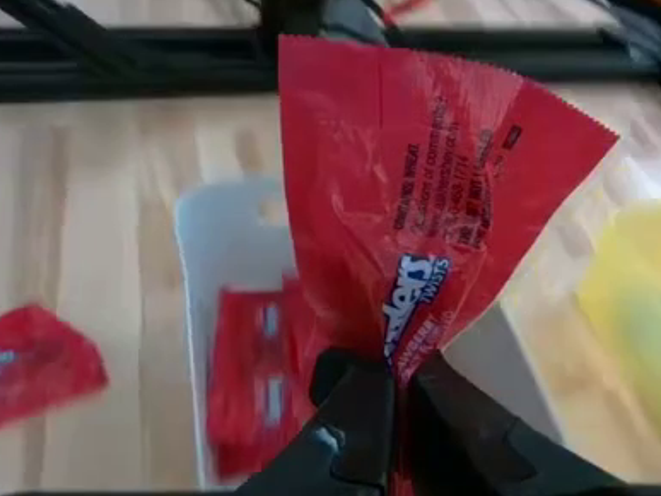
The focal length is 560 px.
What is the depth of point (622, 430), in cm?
30.7
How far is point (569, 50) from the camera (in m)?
0.55
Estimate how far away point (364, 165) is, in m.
0.10
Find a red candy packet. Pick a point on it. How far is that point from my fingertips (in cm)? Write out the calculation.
Where the fingertips would meet: pixel (406, 376), depth ≈ 10.9 cm
Red candy packet: pixel (443, 153), depth ≈ 9.7 cm
Ahead = object depth − fingertip depth = 9.7 − 10.9 = -1.2 cm
Right of the fingertips ≈ 0.5 cm
Down from the fingertips ≈ -4.1 cm
Total distance = √(ahead² + right² + down²) = √((-1.2)² + 0.5² + (-4.1)²) = 4.3 cm
